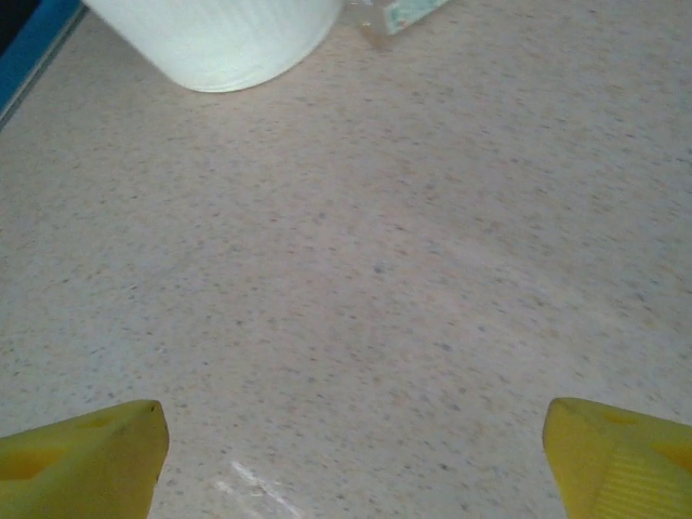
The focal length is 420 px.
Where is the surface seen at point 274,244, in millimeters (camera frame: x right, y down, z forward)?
(-58, -15, 336)

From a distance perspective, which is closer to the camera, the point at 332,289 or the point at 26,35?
the point at 332,289

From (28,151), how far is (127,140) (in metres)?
0.126

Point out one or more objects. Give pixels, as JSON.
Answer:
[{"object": "bottle", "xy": [395, 13]}]

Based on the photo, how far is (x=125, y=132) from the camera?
412 mm

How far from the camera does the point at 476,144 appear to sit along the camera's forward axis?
316 millimetres

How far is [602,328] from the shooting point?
262 mm

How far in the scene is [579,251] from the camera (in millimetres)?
277

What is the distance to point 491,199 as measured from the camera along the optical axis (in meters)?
0.302

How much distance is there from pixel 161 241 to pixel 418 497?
0.283 m

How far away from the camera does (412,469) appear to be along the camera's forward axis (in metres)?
0.266

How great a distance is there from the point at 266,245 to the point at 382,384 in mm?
140

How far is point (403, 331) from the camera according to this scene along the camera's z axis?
0.292 meters

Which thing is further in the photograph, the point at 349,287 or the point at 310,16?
the point at 310,16

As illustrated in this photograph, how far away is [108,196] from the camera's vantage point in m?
0.395

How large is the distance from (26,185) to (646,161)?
549mm

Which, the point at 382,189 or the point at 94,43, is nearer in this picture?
the point at 382,189

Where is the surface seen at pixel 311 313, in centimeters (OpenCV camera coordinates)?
(-2.6, 3.6, 31.3)
